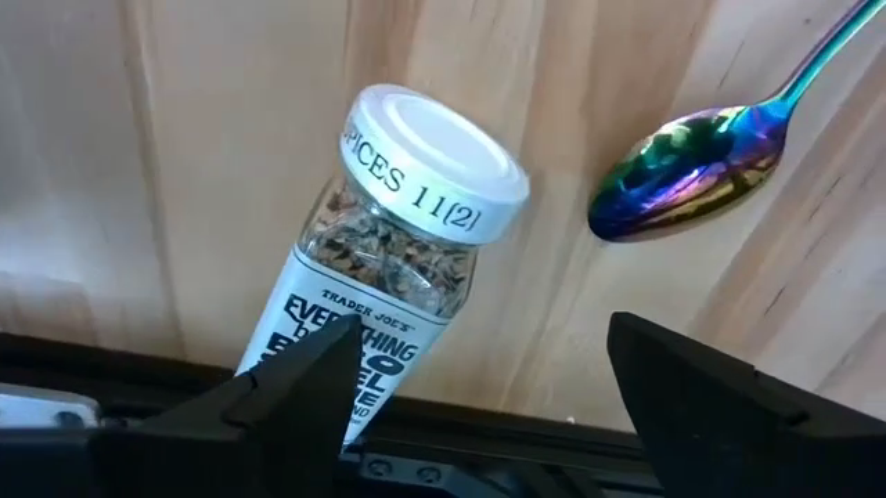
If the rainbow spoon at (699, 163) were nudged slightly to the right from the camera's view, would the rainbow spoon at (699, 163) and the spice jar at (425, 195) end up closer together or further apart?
further apart
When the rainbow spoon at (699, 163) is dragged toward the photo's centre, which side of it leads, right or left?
left
